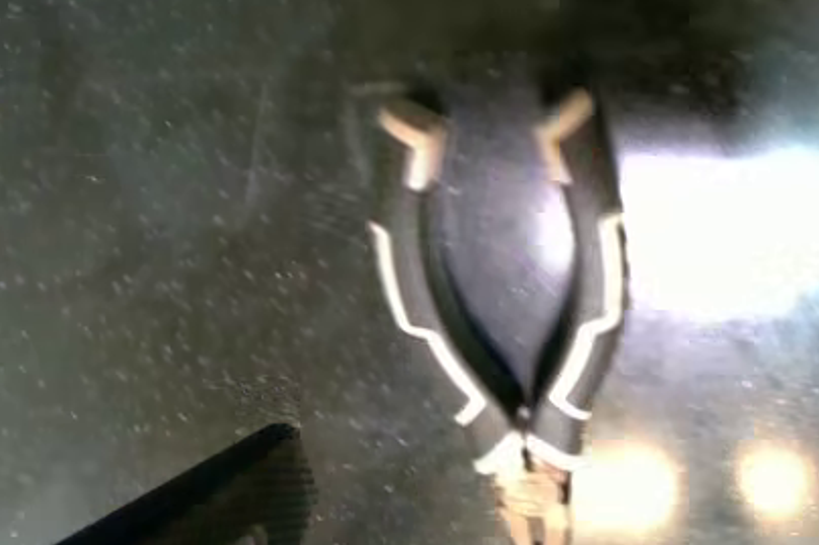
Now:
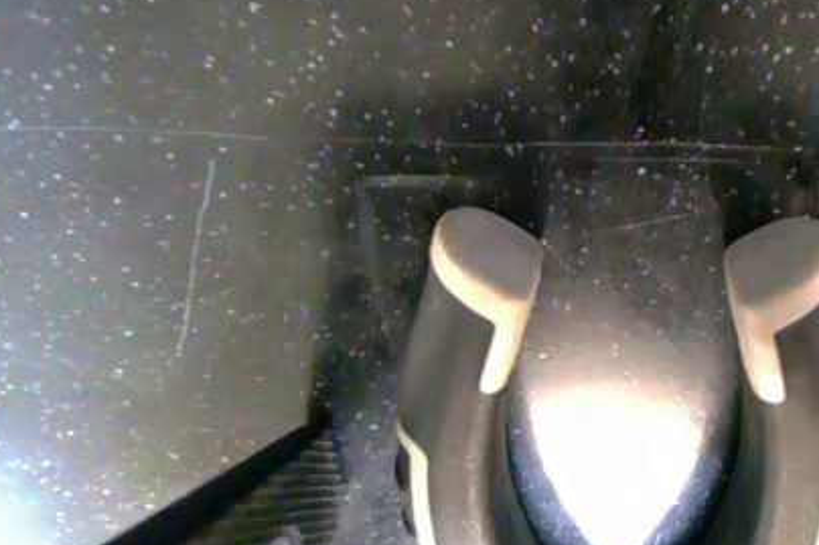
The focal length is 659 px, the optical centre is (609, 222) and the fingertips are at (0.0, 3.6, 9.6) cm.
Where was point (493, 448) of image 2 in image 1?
[424, 226]
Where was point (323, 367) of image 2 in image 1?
[331, 208]
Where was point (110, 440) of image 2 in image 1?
[211, 265]
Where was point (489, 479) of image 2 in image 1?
[422, 243]
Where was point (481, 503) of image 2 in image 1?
[418, 257]
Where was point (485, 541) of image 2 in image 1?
[421, 279]
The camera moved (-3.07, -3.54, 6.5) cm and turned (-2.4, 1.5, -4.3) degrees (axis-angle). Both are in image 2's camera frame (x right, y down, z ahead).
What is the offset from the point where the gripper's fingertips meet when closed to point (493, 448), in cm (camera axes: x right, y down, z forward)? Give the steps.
Match in image 1: (424, 226)
Lens distortion: small
Without the rotation = (424, 226) rotated by (2.4, -1.5, 4.3) degrees = (406, 184)
Parallax in y = 184 - 448 = -264 px
Pixels from centre = 184 - 222 = -38 px
Depth = (focal length * move down - pixels from centre * move ahead) / parallax = (659 * (-3.54) - (-38) * 6.5) / (-264) = (-2332.86 - (-247)) / (-264) = -2085.86 / (-264) = 7.9 cm
Right of the camera = (x - centre x) * depth / focal length = (493 - 609) * 7.9 / 659 = -1.4 cm
Down from the camera = (y - centre y) * depth / focal length = (448 - 222) * 7.9 / 659 = 2.7 cm
From the fingertips = (right, down, depth) - fingertips = (-1.4, 2.7, 7.9) - (0.0, 3.6, 9.6) = (-1.4, -0.9, -1.7) cm
Would closing now pinch that exact spot? maybe
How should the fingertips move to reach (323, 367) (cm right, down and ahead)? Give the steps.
Match in image 1: (331, 208)
Lens distortion: small
Without the rotation = (331, 208) rotated by (2.4, -1.5, 4.3) degrees = (313, 158)
Parallax in y = 158 - 367 = -209 px
Pixels from centre = 158 - 222 = -64 px
Depth = (focal length * move down - pixels from centre * move ahead) / parallax = (659 * (-3.54) - (-64) * 6.5) / (-209) = (-2332.86 - (-416)) / (-209) = -1916.86 / (-209) = 9.2 cm
Right of the camera = (x - centre x) * depth / focal length = (323 - 609) * 9.2 / 659 = -4.0 cm
Down from the camera = (y - centre y) * depth / focal length = (367 - 222) * 9.2 / 659 = 2.0 cm
From the fingertips = (right, down, depth) - fingertips = (-4.0, 2.0, 9.2) - (0.0, 3.6, 9.6) = (-4.0, -1.6, -0.4) cm
Would closing now pinch that exact spot? maybe
